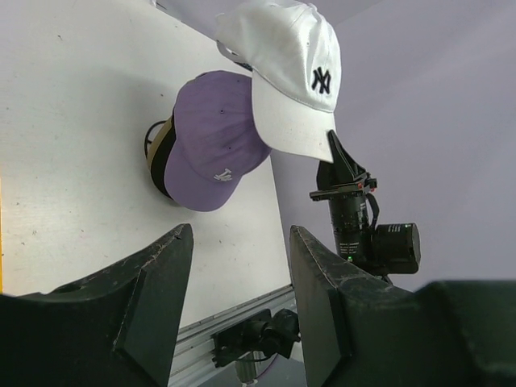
How far forward until the jaws are level with the white cap in m? Answer in JSON. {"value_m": 0.345}
Which way should the end effector shift to line up with the white cap, left or right? Answer in JSON. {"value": "right"}
